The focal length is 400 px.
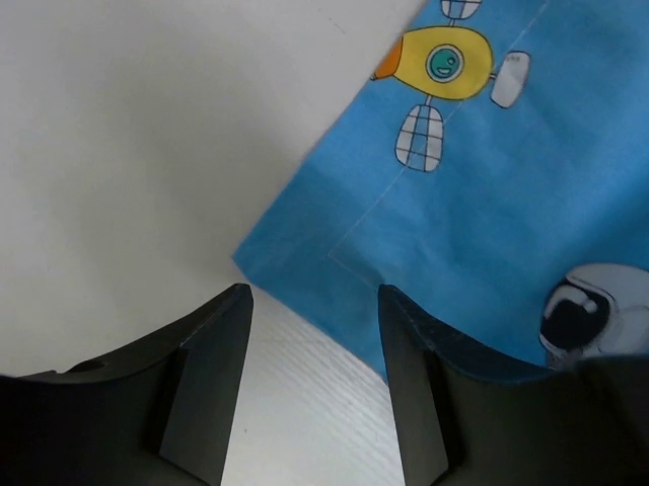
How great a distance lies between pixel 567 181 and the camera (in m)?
0.129

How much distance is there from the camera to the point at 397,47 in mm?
127

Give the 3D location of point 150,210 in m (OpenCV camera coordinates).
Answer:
(-0.067, -0.015, 0.150)

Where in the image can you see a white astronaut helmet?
(592, 314)

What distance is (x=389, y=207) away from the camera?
140mm

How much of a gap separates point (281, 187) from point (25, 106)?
98mm

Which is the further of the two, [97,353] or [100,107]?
[97,353]

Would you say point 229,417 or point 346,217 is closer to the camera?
point 229,417

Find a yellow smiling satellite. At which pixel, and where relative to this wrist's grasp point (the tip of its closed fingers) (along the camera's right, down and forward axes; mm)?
(442,63), offset (43, -76, -23)

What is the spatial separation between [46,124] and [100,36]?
0.126 feet

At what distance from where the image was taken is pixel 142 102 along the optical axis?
0.139m

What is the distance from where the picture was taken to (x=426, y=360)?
0.258ft

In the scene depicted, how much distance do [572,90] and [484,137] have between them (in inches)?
1.12

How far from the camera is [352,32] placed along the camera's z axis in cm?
12.8

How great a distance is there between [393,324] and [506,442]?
64 millimetres

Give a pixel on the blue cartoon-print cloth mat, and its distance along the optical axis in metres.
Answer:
[488,223], 0.137 metres

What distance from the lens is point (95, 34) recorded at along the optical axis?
0.134 metres

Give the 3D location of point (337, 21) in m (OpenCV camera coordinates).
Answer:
(0.003, -0.074, 0.128)

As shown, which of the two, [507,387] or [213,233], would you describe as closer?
[507,387]

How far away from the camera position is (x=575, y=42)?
0.119m
